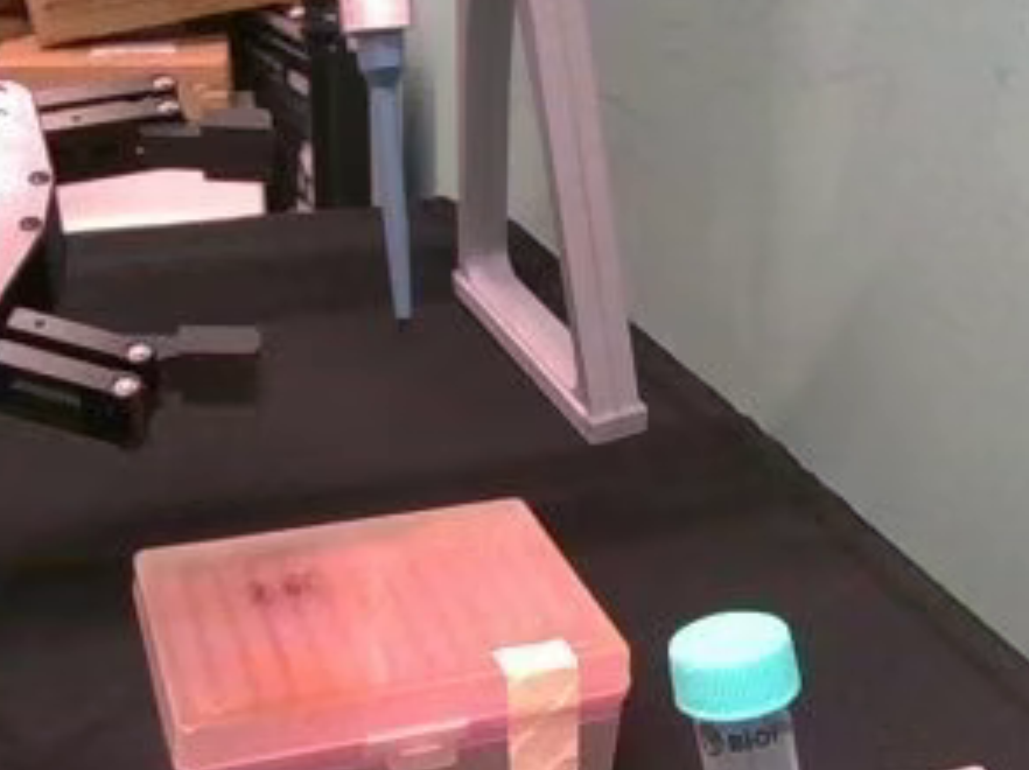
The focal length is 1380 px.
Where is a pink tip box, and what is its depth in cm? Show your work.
Position in the image: (365, 666)
Edge pixels: (162, 726), (614, 630)
Span in pixels = √((614 − 162)² + (726 − 630)²) = 462 px
Actual span ≈ 11.7 cm
Depth = focal length × actual span ÷ span in pixels = 1380 × 11.7 ÷ 462 = 34.9 cm
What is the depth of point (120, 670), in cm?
42.1
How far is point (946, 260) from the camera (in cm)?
84.0
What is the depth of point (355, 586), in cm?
37.5
